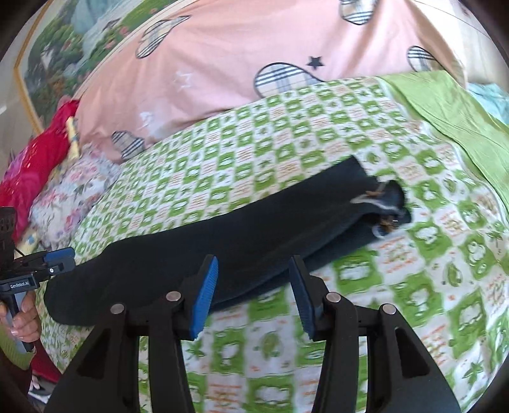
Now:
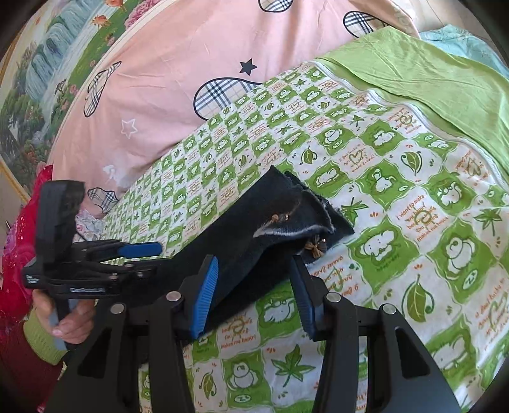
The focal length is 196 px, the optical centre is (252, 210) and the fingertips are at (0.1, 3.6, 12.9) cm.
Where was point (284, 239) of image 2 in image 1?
[376, 211]
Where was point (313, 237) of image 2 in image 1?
[387, 217]
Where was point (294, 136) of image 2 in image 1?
[358, 137]
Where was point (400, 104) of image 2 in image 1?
[445, 142]
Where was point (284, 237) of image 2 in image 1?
[378, 209]
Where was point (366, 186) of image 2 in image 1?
[418, 193]
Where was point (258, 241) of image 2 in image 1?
[355, 208]
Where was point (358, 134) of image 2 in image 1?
[412, 154]
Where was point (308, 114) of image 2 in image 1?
[369, 124]
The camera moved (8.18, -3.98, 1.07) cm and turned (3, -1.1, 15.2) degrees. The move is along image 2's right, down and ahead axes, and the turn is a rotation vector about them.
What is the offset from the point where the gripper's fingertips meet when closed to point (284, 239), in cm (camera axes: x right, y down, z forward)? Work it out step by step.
In image 1: (376, 211)
Lens distortion: too large to triangulate
Depth ≈ 12.8 cm
Right of the camera = (x - centre x) × depth / focal length = (284 - 252) × 12.8 / 196 = 2.1 cm
Down from the camera = (y - centre y) × depth / focal length = (239 - 210) × 12.8 / 196 = 1.9 cm
Offset = (right, down, depth) - fingertips = (2.1, 1.9, 12.8) - (0.1, 3.6, 12.9) = (2.0, -1.7, -0.1) cm
Between the fingers? maybe
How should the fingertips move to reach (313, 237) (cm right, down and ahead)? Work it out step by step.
In image 1: (387, 217)
Lens distortion: too large to triangulate
Depth ≈ 13.3 cm
Right of the camera ≈ 4.3 cm
Down from the camera ≈ 2.0 cm
Offset = (right, down, depth) - fingertips = (4.3, 2.0, 13.3) - (0.1, 3.6, 12.9) = (4.2, -1.6, 0.4) cm
Between the fingers? maybe
